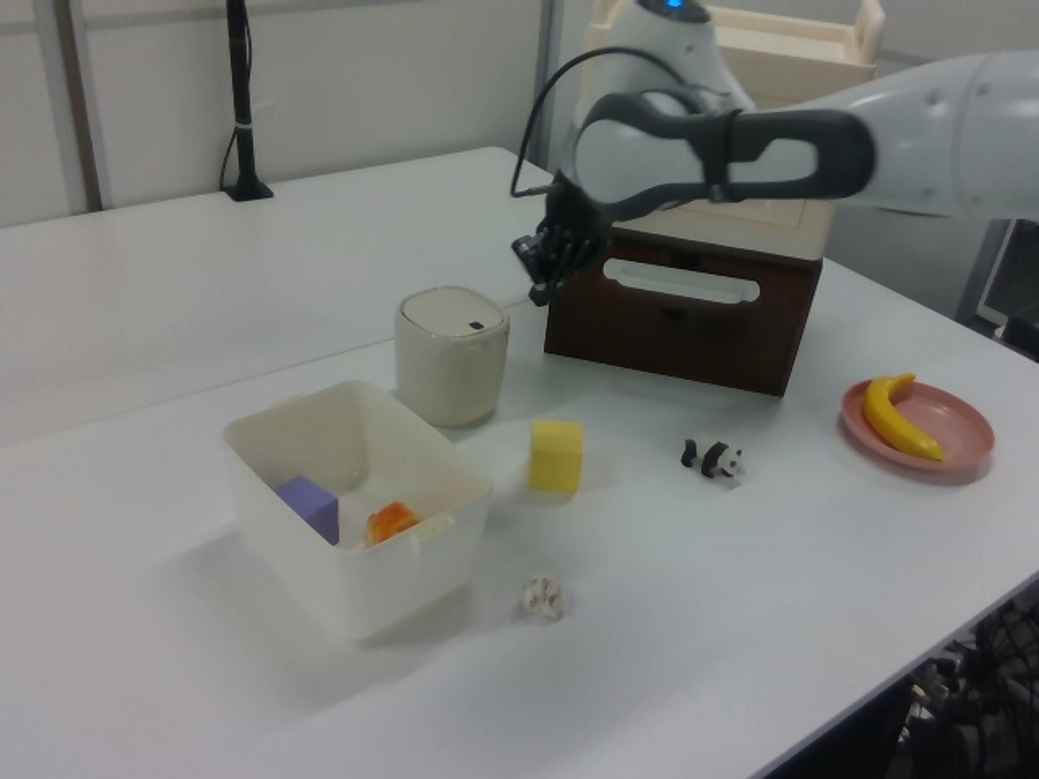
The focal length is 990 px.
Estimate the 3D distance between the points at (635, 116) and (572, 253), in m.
0.287
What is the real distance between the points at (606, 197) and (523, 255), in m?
0.214
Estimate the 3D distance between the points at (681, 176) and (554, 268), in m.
0.302
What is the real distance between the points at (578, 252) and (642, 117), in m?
0.283
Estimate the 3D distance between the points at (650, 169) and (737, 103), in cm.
12.9
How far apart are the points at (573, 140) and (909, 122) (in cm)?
34.7
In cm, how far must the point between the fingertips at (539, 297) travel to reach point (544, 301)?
1.3
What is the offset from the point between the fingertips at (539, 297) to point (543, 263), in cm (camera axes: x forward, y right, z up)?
-3.8, 0.3, 3.3
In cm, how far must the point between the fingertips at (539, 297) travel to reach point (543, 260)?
5.5
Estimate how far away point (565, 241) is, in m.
1.018
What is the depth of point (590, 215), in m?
0.974
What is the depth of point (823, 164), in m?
0.686
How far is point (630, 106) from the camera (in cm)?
78.4
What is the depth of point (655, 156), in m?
0.766
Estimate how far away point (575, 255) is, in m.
1.048
